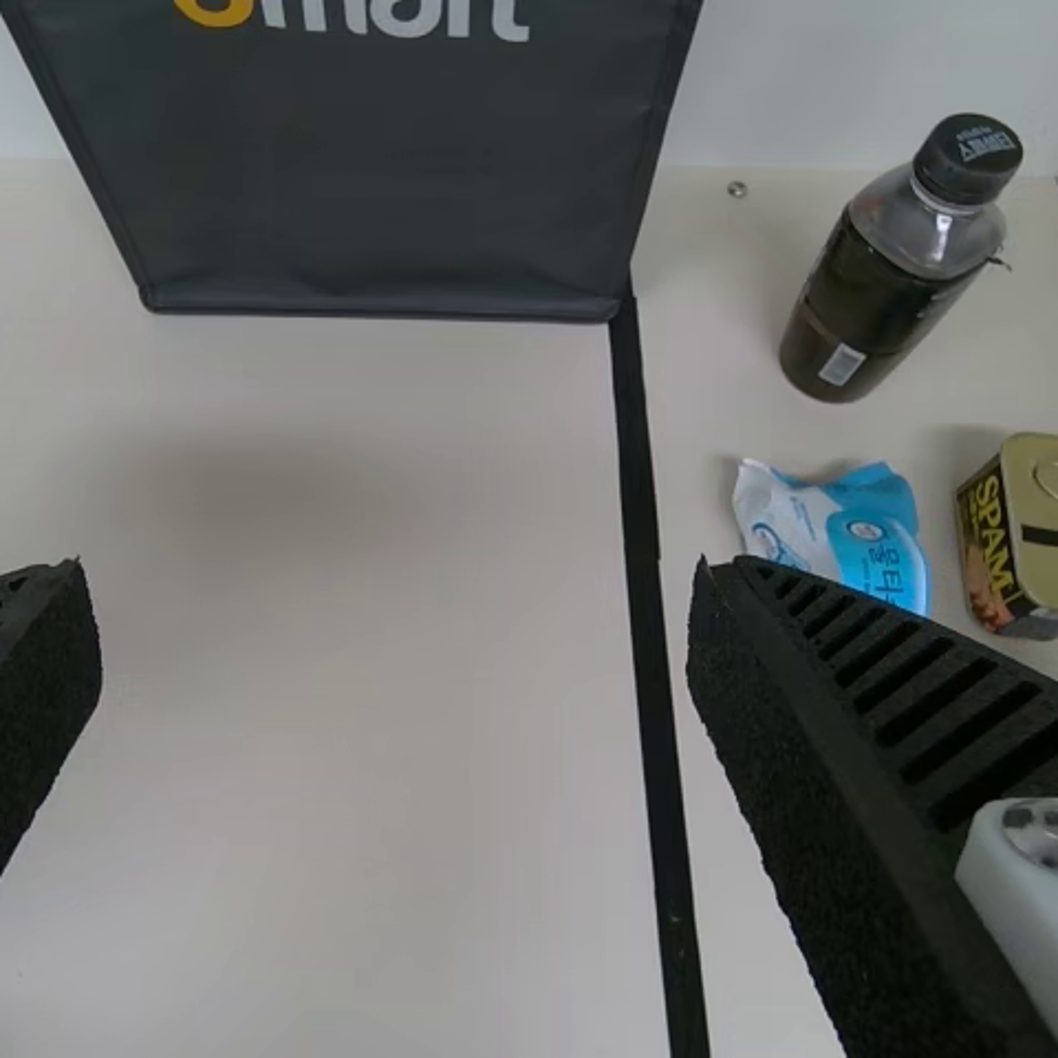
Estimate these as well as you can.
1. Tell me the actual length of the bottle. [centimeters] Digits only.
17.0
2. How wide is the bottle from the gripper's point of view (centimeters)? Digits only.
7.4
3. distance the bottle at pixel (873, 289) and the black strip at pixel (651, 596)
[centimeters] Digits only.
19.6
